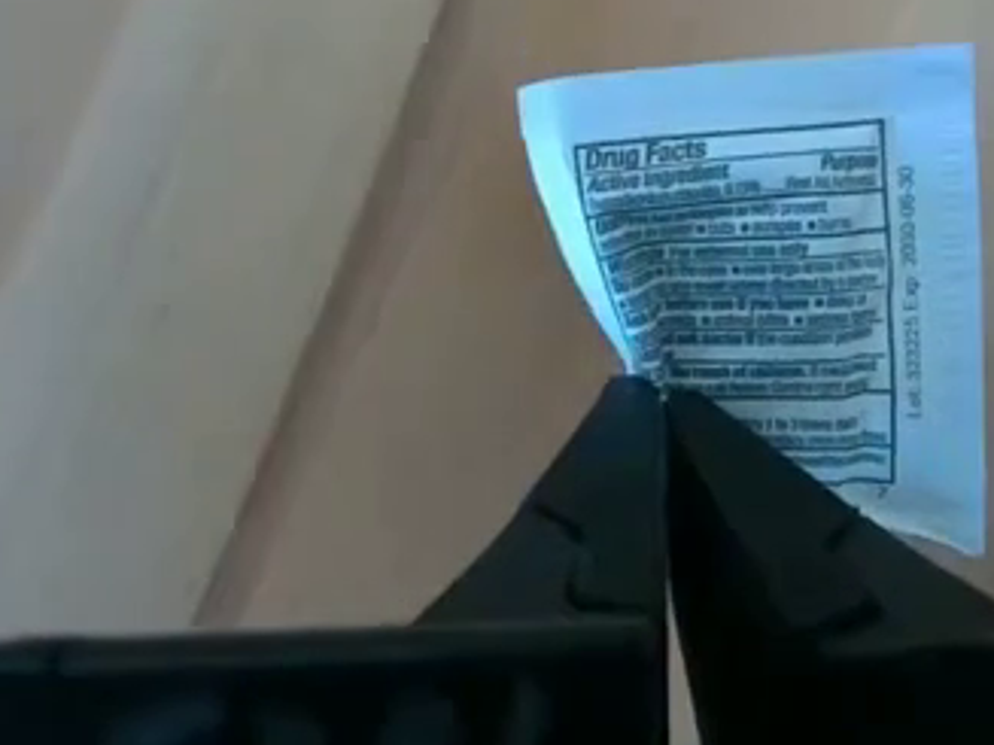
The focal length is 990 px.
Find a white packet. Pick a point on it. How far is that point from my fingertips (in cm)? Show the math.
Where the fingertips would meet: pixel (674, 430), depth ~ 11.0 cm
White packet: pixel (761, 187), depth ~ 10.5 cm
Forward = object depth - fingertip depth = 10.5 - 11.0 = -0.5 cm
Right of the fingertips ~ 0.9 cm
Down from the fingertips ~ -2.7 cm
Straight-line distance = sqrt(forward**2 + right**2 + down**2) = sqrt((-0.5)**2 + 0.9**2 + (-2.7)**2) = 2.9 cm
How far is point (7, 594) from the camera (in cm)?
12.2
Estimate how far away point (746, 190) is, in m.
0.105
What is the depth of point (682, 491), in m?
0.086
